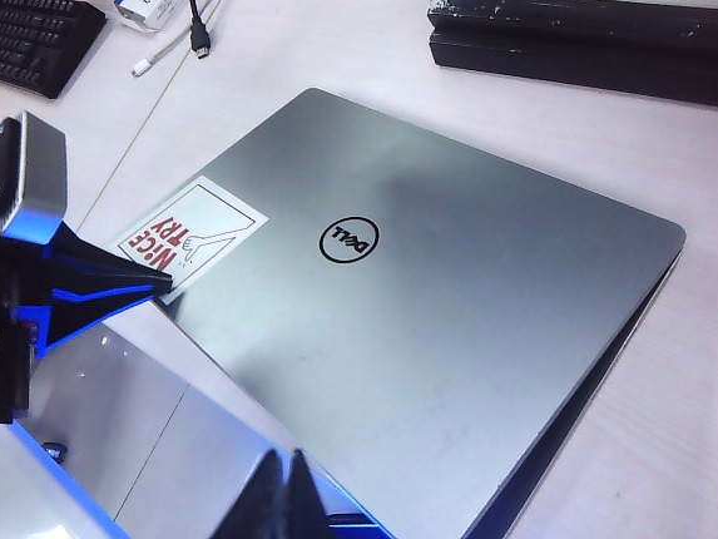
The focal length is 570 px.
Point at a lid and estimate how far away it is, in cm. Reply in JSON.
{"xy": [436, 315], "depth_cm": 32.9}
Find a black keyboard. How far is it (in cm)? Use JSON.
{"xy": [23, 39], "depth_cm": 80.0}
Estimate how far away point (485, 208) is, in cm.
37.1
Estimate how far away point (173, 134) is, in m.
0.606
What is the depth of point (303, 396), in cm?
31.6
